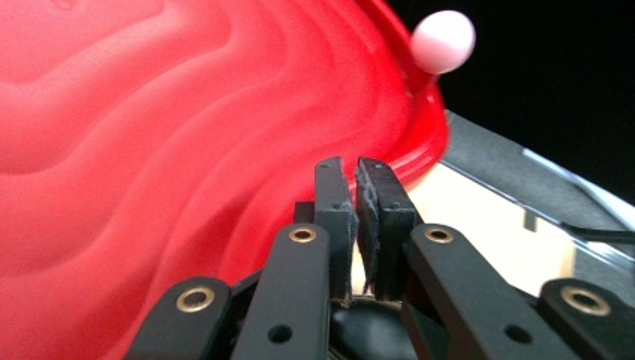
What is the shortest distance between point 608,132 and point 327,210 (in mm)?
1612

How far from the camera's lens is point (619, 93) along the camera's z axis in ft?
3.672

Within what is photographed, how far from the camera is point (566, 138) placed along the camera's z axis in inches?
52.08

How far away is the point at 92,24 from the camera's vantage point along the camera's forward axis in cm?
10.9

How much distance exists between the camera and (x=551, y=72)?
116.3cm

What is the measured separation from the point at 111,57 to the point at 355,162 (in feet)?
0.351

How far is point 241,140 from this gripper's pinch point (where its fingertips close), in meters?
0.048

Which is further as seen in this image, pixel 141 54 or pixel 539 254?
pixel 539 254

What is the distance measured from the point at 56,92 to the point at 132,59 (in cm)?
2.6

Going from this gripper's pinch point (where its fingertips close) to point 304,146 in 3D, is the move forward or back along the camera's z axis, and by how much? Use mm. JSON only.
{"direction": "forward", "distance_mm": 35}

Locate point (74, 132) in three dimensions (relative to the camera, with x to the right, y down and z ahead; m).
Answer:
(-0.074, -0.014, 0.098)

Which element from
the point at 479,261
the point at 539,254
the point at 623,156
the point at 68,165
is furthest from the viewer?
the point at 623,156

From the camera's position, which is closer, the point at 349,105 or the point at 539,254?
the point at 349,105

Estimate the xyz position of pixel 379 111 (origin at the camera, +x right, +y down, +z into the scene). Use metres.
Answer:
(0.034, -0.037, 0.178)

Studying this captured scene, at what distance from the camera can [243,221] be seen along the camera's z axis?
4.84 inches

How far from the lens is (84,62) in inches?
4.11

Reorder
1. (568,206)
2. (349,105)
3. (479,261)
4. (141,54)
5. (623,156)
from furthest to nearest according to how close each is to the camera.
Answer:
(568,206)
(623,156)
(349,105)
(141,54)
(479,261)

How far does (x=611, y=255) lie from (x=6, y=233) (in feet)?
6.035

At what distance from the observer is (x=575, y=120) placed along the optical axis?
125.2 cm

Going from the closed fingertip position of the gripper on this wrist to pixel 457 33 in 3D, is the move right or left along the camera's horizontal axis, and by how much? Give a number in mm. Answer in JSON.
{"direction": "right", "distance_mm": 60}

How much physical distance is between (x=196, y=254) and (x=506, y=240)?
1.801 ft

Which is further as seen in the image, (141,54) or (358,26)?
(358,26)

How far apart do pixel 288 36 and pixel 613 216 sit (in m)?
1.849

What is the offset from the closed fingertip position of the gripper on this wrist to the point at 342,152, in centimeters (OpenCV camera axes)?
(0.2, -1.5, 4.6)

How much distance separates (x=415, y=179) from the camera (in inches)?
6.05

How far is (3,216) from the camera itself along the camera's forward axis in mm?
84

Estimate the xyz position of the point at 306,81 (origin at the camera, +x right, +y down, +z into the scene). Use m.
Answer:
(-0.005, -0.047, 0.154)
